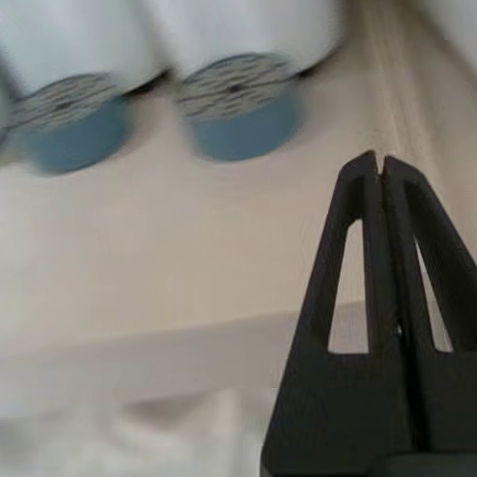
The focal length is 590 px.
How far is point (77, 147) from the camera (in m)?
0.60
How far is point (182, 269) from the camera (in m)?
0.47
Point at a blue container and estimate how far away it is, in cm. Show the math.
Pixel: (72, 122)
Opposite edges: (24, 148), (122, 99)
Span in the image = √((122 - 24)² + (148 - 99)²) = 110 px
Physical span ≈ 10.9 cm
Depth = focal length · physical span / span in the image = 590 · 10.9 / 110 = 58.5 cm
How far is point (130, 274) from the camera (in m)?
0.48
